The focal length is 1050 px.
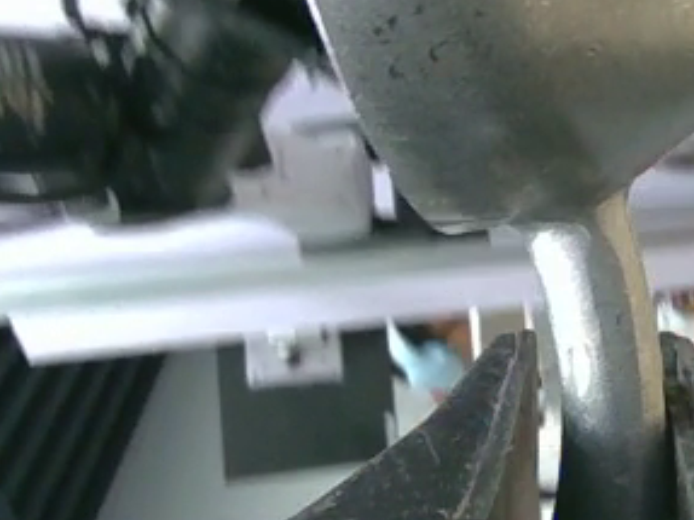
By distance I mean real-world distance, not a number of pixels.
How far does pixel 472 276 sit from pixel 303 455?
644 mm

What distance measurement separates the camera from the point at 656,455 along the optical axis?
0.107 m

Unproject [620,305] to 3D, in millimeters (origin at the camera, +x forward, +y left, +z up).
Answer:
(108, -29, -5)

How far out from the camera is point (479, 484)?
93 millimetres

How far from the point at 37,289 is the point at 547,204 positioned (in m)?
0.838

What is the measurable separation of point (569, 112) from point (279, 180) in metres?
0.520

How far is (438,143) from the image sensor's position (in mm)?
100

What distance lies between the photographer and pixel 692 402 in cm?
11.0

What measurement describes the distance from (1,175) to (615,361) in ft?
1.153

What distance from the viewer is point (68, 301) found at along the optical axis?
90.1cm

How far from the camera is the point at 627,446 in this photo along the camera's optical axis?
106 millimetres

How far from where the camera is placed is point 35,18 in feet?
2.690

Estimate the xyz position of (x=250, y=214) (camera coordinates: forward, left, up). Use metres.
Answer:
(0.624, 0.051, 0.026)

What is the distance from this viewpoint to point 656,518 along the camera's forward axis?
0.105m

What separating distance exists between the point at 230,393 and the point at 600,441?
52.66 inches

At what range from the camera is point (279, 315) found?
87.1 centimetres

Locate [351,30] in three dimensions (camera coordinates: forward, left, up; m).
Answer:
(0.093, -0.001, 0.020)
